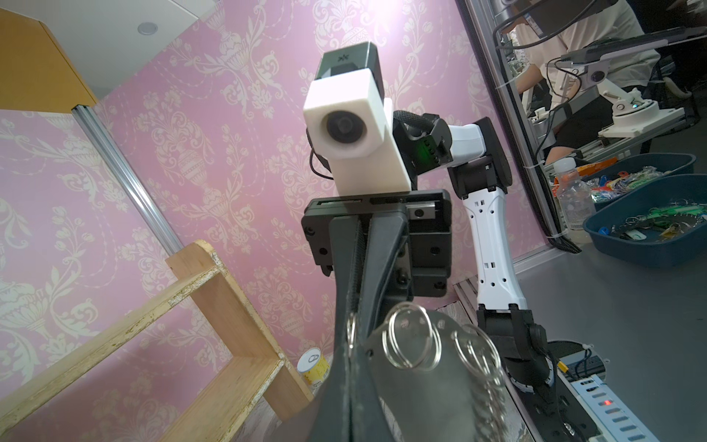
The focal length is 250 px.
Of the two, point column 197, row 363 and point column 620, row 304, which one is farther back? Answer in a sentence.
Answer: Given point column 197, row 363 and point column 620, row 304, the farther one from the lens is point column 197, row 363.
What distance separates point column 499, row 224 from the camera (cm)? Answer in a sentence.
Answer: By my estimate, point column 499, row 224 is 42.0 cm from the camera.
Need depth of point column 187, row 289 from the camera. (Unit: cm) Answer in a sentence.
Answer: Point column 187, row 289 is at a depth of 39.8 cm.
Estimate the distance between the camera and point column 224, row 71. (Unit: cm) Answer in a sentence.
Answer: Measured from the camera, point column 224, row 71 is 65.2 cm away.
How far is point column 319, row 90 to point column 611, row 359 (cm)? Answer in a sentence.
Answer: The straight-line distance between point column 319, row 90 and point column 611, row 359 is 58.4 cm.
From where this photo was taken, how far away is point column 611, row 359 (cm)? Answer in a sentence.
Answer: The estimated depth of point column 611, row 359 from the camera is 39.7 cm.
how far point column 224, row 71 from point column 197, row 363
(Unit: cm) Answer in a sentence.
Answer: The estimated distance from point column 197, row 363 to point column 224, row 71 is 76.7 cm.
